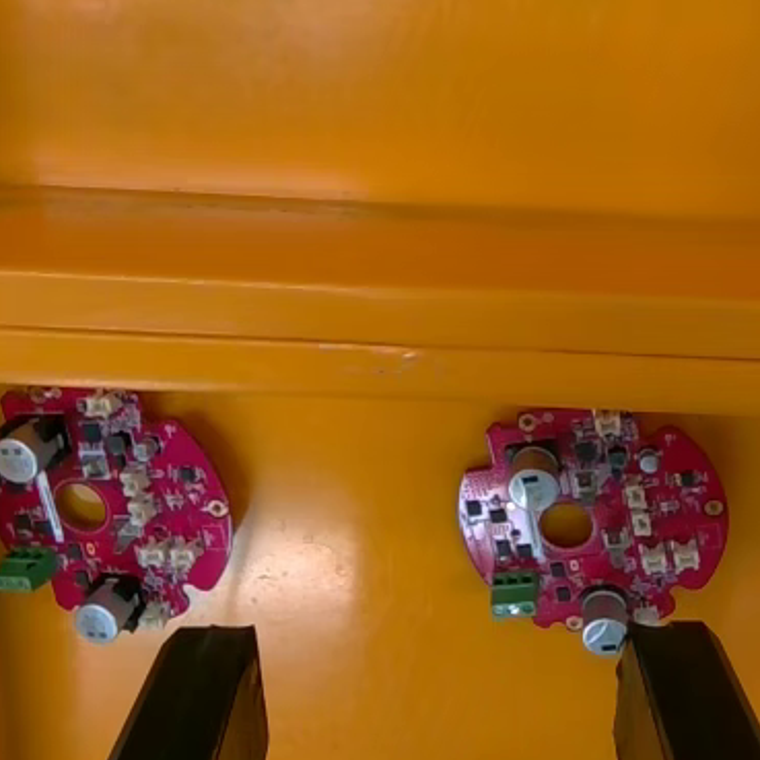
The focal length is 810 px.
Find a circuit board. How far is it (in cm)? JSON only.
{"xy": [555, 509], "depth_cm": 28.1}
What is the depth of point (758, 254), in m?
0.23
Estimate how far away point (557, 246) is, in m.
0.23
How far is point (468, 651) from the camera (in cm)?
30.5
